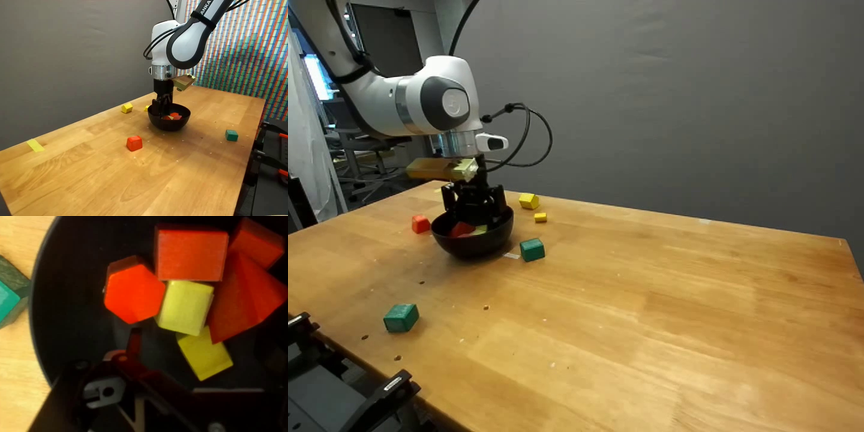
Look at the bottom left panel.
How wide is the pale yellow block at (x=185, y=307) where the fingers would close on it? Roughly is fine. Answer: 3 cm.
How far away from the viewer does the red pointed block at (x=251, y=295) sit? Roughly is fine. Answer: 13 cm.
